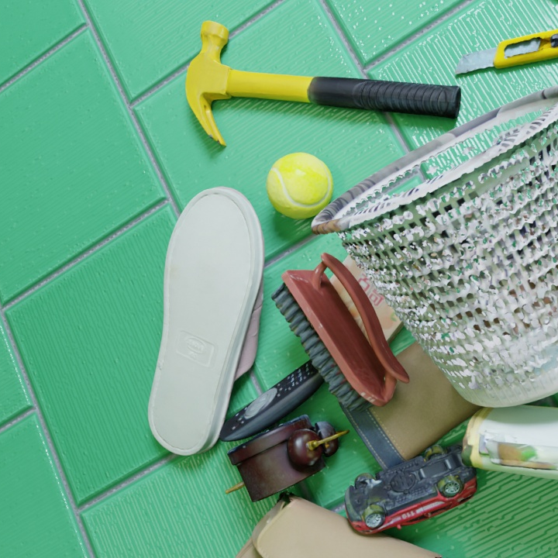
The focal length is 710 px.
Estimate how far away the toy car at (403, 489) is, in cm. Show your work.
Opposite edges: (347, 517), (473, 468)
True size parallel to the image plane ≈ 12.0 cm
Apparent size = √((473 − 347)² + (517 − 468)²) = 135 px
Distance = focal length × true size ÷ apparent size = 710 × 12.0 ÷ 135 = 63.1 cm
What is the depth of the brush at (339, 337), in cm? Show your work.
Opposite edges: (298, 269), (388, 402)
True size parallel to the image plane ≈ 14.4 cm
Apparent size = √((388 − 298)² + (402 − 269)²) = 161 px
Distance = focal length × true size ÷ apparent size = 710 × 14.4 ÷ 161 = 63.5 cm
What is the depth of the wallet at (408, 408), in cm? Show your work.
Opposite edges: (361, 439), (445, 376)
True size parallel to the image plane ≈ 9.7 cm
Apparent size = √((445 − 361)² + (439 − 376)²) = 105 px
Distance = focal length × true size ÷ apparent size = 710 × 9.7 ÷ 105 = 65.6 cm
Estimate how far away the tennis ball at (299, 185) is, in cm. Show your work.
Opposite edges: (300, 152), (300, 219)
True size parallel to the image plane ≈ 6.6 cm
Apparent size = 219 − 152 = 67 px
Distance = focal length × true size ÷ apparent size = 710 × 6.6 ÷ 67 = 69.9 cm
